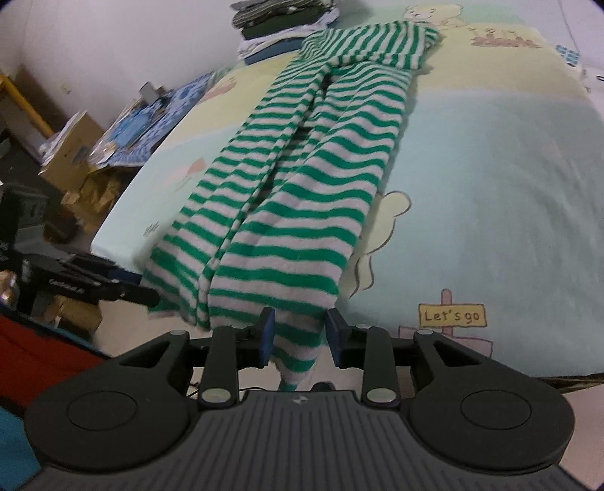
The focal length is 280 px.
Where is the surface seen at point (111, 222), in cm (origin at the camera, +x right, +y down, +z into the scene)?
(-36.6, -4.6, 45.6)

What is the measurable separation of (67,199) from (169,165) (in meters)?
1.227

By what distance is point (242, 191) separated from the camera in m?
0.269

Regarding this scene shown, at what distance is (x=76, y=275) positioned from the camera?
206 millimetres

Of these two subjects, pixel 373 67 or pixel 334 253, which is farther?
pixel 373 67

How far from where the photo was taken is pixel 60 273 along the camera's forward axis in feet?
0.632

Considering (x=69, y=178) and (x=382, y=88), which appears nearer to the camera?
(x=382, y=88)

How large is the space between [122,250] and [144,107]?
0.883 metres

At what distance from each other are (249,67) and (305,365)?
682 millimetres

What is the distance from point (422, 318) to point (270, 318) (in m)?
0.093

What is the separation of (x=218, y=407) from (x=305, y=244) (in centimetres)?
15.0

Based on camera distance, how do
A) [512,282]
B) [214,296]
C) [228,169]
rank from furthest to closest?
[228,169], [214,296], [512,282]

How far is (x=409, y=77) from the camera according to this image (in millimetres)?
268

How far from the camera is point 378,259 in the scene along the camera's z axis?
0.185m

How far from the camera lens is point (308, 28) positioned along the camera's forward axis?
18.65 inches

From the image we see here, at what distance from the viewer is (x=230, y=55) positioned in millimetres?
809

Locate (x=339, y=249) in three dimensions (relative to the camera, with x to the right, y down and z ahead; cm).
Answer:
(2.6, 0.2, 18.5)

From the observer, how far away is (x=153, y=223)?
366mm

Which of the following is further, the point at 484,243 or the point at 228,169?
the point at 228,169

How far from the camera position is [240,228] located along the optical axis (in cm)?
21.8

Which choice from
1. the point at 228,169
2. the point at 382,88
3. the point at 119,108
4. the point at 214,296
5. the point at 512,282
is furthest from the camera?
the point at 119,108

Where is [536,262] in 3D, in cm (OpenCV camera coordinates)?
(15.1, 1.1, 13.1)

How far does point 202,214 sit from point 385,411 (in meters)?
0.262
